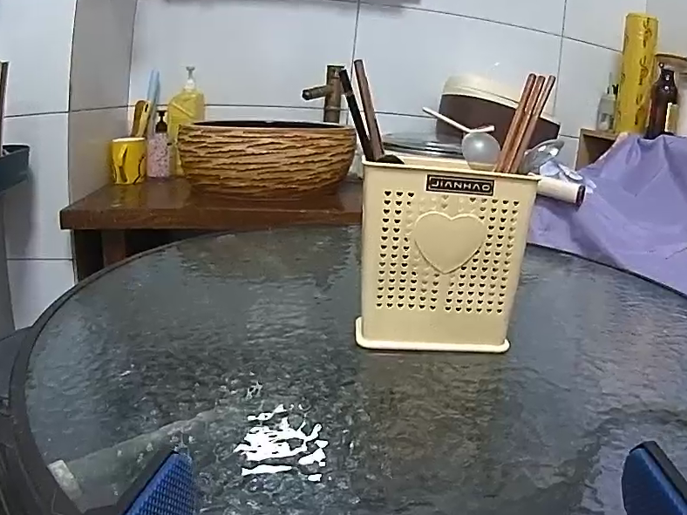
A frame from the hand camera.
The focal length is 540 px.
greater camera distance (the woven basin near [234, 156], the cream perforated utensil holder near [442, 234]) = woven basin
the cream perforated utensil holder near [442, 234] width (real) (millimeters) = 132
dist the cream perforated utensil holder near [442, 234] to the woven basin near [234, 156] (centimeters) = 65.1
